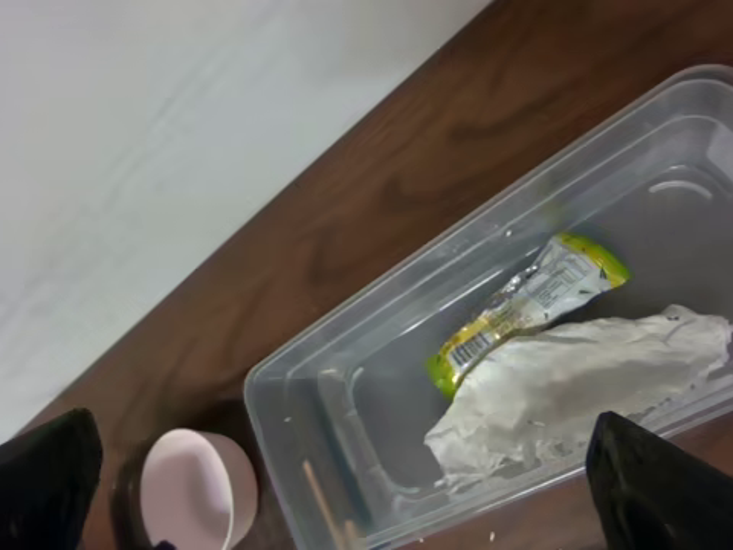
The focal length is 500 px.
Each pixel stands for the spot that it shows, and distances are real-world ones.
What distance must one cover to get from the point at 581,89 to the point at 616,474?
0.32 meters

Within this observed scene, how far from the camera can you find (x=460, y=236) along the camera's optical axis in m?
0.28

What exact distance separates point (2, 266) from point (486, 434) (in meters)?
0.40

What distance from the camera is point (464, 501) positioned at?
0.35 metres

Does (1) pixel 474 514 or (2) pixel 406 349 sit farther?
(2) pixel 406 349

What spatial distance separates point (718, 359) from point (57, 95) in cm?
40.9

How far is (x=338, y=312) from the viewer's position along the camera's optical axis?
305 millimetres

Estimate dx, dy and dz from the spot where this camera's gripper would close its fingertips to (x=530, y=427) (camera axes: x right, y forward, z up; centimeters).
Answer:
(10.6, 21.4, -5.8)

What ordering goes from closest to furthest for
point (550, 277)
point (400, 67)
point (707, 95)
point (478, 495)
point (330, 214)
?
point (707, 95), point (550, 277), point (478, 495), point (400, 67), point (330, 214)

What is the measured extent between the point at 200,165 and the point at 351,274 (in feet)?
0.50

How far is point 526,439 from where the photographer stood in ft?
1.02

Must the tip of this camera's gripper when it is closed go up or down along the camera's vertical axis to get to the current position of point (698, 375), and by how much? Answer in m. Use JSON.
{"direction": "down", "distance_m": 0.022}

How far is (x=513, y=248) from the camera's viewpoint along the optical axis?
1.089 feet

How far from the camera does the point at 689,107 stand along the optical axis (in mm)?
241

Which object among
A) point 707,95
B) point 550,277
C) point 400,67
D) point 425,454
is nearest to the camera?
point 707,95

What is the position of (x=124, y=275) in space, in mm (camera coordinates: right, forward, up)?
(-237, 472, -1)

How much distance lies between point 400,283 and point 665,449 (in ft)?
0.73

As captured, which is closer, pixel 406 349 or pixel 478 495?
pixel 478 495

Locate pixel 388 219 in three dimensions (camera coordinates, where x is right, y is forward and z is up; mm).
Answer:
(17, 407, 46)

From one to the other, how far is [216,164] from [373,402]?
9.06 inches

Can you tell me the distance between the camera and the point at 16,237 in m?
0.37

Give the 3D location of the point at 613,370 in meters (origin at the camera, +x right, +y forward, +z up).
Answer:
(0.143, 0.295, -0.055)

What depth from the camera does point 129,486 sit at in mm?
528

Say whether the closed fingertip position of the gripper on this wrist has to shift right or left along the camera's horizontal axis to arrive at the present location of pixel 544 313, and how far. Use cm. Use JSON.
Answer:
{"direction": "right", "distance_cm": 11.5}

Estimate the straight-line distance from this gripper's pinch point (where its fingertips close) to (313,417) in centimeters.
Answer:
32.0

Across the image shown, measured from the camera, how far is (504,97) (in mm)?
367

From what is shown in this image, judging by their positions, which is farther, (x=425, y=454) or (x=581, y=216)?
(x=425, y=454)
